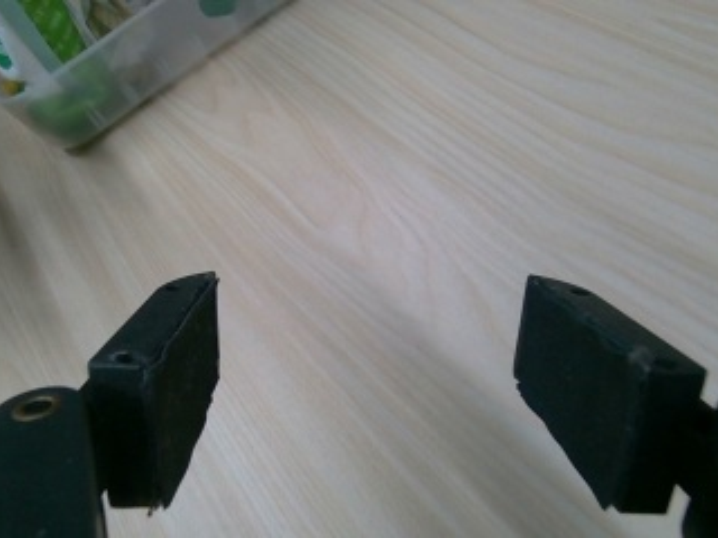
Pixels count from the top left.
1. What is the distance between pixel 575,70 and pixel 59,319, measured point to point?
1: 55 cm
2: 28 cm
2
2. What's the distance to pixel 382,346 from the camera position?
1: 19 cm
2: 35 cm
3: 62 cm
4: 112 cm
1
3. Check which of pixel 586,198 and pixel 25,97 is farther from the camera.
1: pixel 586,198
2: pixel 25,97
2
4. Next, the distance between pixel 382,346 and pixel 218,267.
1: 9 cm
2: 14 cm
1
5. Depth to pixel 575,70, please.
1: 24 cm
2: 12 cm
3: 6 cm
1
